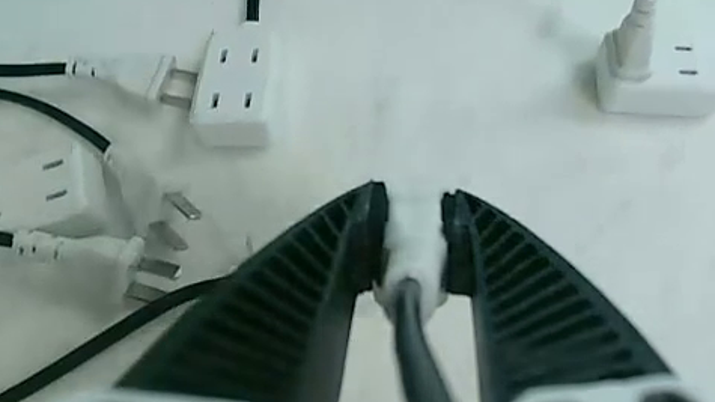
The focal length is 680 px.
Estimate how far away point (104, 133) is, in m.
0.26
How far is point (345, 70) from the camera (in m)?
0.28
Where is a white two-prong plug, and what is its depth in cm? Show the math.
Location: (649, 74)
Endpoints: (617, 112), (688, 39)
Apparent size = sqrt((688 - 617)^2 + (112 - 39)^2) = 102 px
Physical size: about 3.9 cm
Depth = focal length * physical size / apparent size = 680 * 3.9 / 102 = 26.0 cm
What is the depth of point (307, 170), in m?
0.25
